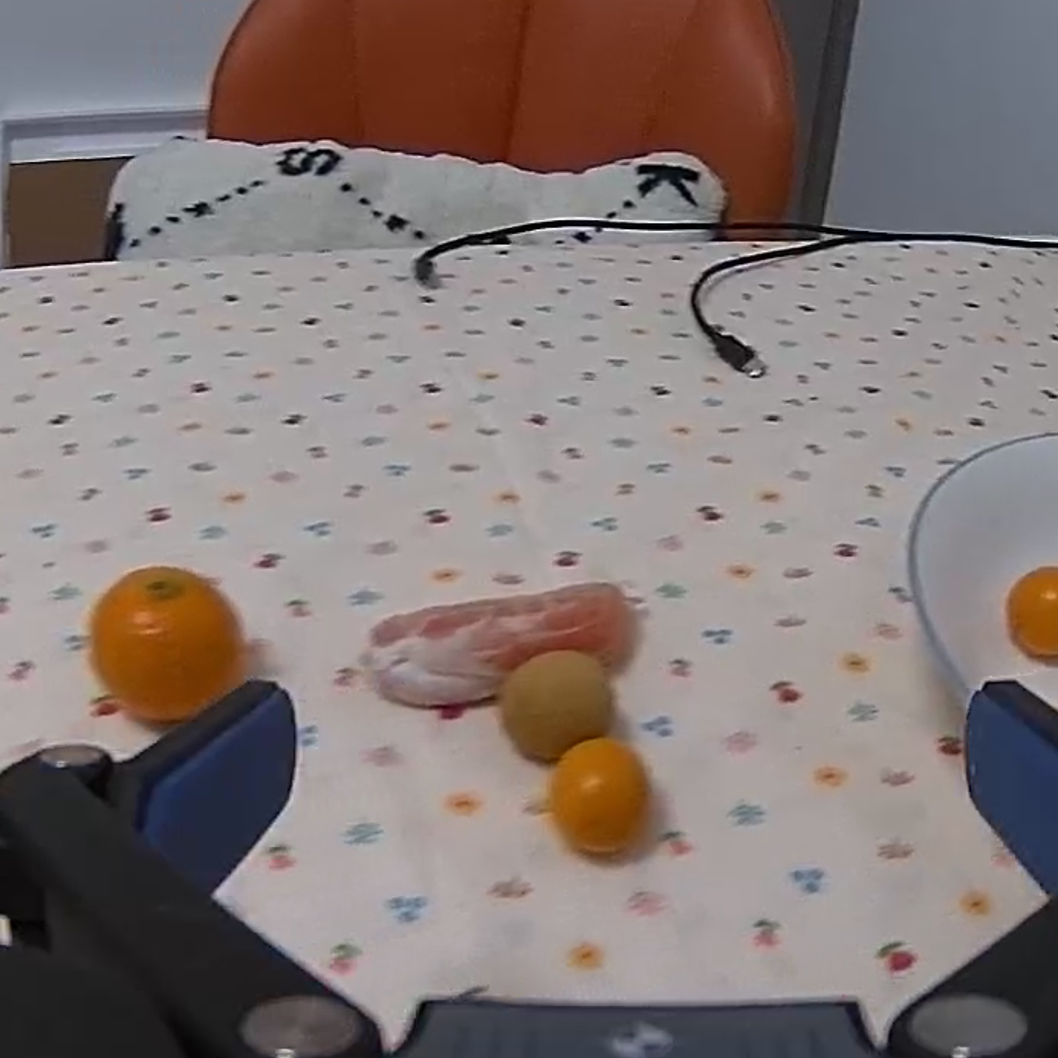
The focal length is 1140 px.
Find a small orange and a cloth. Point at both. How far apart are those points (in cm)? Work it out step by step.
Small orange: at (598, 794), depth: about 23.2 cm
Cloth: at (373, 459), depth: about 37.4 cm
Offset across the image: about 10.4 cm
Depth offset = 37.4 - 23.2 = 14.2 cm
Straight-line distance = sqrt(offset across the image^2 + depth offset^2) = sqrt(10.4^2 + 14.2^2) = 17.6 cm
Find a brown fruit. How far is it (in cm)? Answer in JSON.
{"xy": [558, 702], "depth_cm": 25.5}
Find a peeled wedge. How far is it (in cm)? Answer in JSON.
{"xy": [496, 644], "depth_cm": 27.0}
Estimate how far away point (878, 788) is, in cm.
26.5
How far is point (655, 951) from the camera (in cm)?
21.7
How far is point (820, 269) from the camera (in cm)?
58.6
